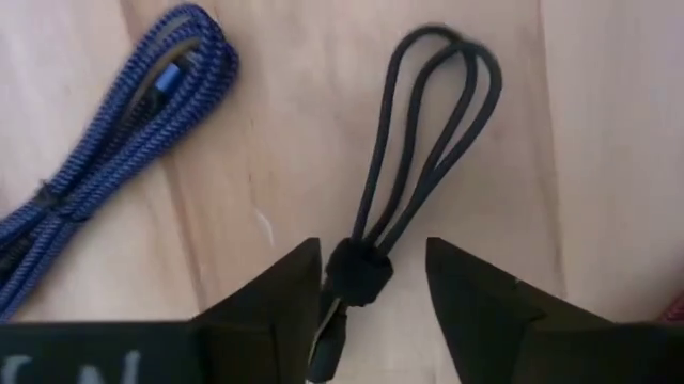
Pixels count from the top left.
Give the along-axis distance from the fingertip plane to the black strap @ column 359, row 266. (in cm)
0.6 centimeters along the approach axis.
